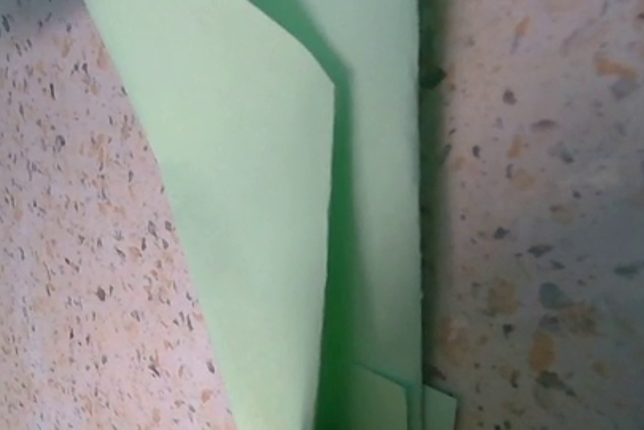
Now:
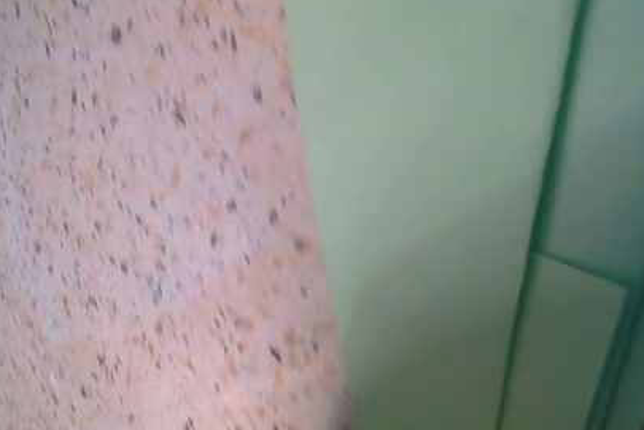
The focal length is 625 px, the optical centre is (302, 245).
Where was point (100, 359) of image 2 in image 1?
out of view
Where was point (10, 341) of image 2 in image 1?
out of view
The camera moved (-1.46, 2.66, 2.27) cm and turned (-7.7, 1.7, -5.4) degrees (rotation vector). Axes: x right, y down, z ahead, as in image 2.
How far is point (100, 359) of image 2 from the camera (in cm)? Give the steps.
Match in image 1: out of view, so can't triangulate
Depth ≈ 14.9 cm
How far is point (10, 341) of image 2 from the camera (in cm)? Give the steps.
Match in image 1: out of view, so can't triangulate
Depth ≈ 19.5 cm
